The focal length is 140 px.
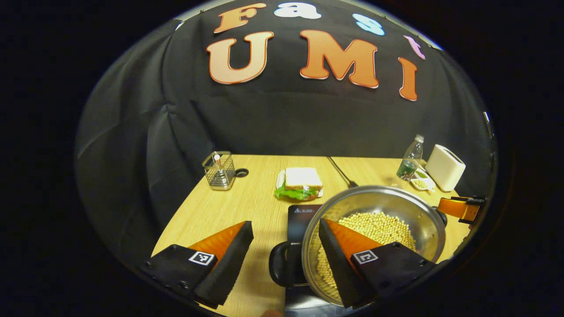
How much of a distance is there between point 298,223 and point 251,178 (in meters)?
0.287

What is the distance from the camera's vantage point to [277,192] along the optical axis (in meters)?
0.399

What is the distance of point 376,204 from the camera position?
25.7 centimetres

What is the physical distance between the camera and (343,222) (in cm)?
24.5

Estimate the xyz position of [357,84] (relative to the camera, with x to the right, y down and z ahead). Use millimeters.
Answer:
(314, -363, 446)

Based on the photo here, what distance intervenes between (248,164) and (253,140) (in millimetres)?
128

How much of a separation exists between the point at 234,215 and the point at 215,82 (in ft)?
1.926

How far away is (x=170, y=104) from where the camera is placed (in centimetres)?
50.4

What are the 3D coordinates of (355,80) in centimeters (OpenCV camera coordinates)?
(30.3, -37.5, 43.6)

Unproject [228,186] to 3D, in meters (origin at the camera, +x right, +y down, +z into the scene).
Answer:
(-0.174, 0.095, 0.427)

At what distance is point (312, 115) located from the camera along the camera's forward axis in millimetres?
539

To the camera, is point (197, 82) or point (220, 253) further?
point (197, 82)

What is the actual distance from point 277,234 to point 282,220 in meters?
0.048

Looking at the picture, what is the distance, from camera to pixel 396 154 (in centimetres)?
62.5

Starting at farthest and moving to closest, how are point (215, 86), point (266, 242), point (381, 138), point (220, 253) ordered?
point (381, 138) → point (215, 86) → point (266, 242) → point (220, 253)

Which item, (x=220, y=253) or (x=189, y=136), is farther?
(x=189, y=136)

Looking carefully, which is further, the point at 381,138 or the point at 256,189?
the point at 381,138

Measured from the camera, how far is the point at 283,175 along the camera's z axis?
0.492 metres

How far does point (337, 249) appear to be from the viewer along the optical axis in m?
0.079

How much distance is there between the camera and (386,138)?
0.577 m

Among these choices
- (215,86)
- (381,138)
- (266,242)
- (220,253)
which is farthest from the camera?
(381,138)

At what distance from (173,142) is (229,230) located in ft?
2.399

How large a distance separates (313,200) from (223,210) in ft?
0.875
